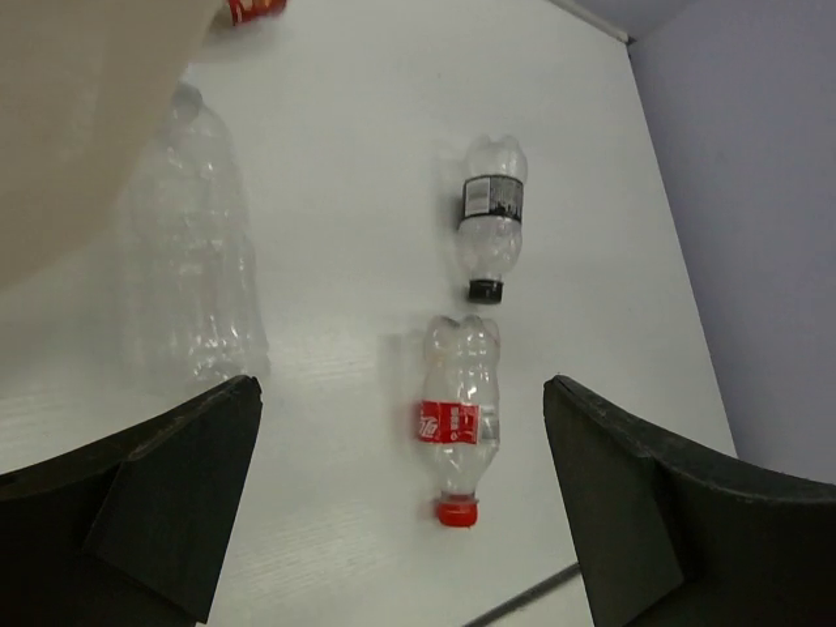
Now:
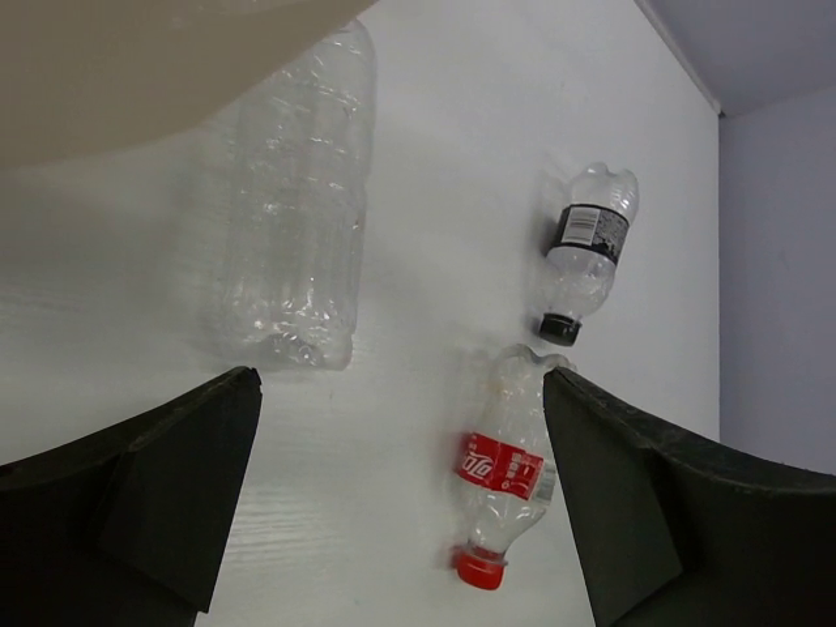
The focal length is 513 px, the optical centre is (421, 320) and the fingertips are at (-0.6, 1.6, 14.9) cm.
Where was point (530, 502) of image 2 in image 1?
[479, 444]
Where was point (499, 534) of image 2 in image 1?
[464, 479]
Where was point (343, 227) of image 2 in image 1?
[231, 271]
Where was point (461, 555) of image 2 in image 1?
[440, 505]
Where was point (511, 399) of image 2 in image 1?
[441, 363]
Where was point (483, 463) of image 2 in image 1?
[430, 423]
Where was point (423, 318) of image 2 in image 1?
[345, 317]
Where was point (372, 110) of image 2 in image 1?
[235, 171]
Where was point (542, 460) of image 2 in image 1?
[478, 407]
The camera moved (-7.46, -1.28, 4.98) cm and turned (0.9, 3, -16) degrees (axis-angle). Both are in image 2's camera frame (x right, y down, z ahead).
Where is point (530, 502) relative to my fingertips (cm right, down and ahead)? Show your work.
In image 1: (479, 444)
Lens distortion: small
Corrected for the turn = (479, 444) rotated by (-0.9, -3, 16) degrees = (415, 460)
Parallax in x = 415 - 530 = -115 px
Pixels from centre = 415 - 421 = -6 px
Depth = (focal length * move right - pixels from centre * move ahead) / parallax = (513 * (-7.46) - (-6) * 4.98) / (-115) = (-3826.98 - (-29.88)) / (-115) = -3797.1 / (-115) = 33.0 cm
Right of the camera = (x - centre x) * depth / focal length = (530 - 421) * 33.0 / 513 = 7.0 cm
Down from the camera = (y - centre y) * depth / focal length = (502 - 320) * 33.0 / 513 = 11.7 cm
From the fingertips = (right, down, depth) - fingertips = (7.0, 11.7, 33.0) - (-0.6, 1.6, 14.9) = (7.6, 10.1, 18.1) cm
Would the fingertips close on that exact spot? no
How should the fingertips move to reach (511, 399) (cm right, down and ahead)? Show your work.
In image 1: (441, 363)
Lens distortion: small
Corrected for the turn = (441, 363) rotated by (-0.9, -3, 16) degrees = (401, 371)
Parallax in x = 401 - 511 = -110 px
Pixels from centre = 401 - 421 = -20 px
Depth = (focal length * move right - pixels from centre * move ahead) / parallax = (513 * (-7.46) - (-20) * 4.98) / (-110) = (-3826.98 - (-99.6)) / (-110) = -3727.38 / (-110) = 33.9 cm
Right of the camera = (x - centre x) * depth / focal length = (511 - 421) * 33.9 / 513 = 5.9 cm
Down from the camera = (y - centre y) * depth / focal length = (399 - 320) * 33.9 / 513 = 5.2 cm
From the fingertips = (right, down, depth) - fingertips = (5.9, 5.2, 33.9) - (-0.6, 1.6, 14.9) = (6.5, 3.6, 19.0) cm
Would the fingertips close on that exact spot? no
